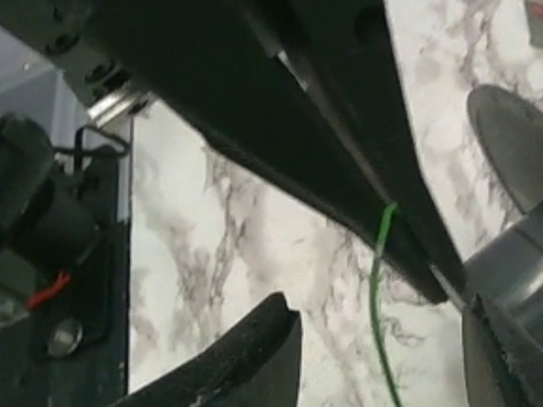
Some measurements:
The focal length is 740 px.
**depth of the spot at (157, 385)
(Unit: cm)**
10.1

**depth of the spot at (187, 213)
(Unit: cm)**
61.7

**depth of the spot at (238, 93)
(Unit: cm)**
13.6

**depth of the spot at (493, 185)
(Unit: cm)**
48.7

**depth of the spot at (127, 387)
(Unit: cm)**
55.3

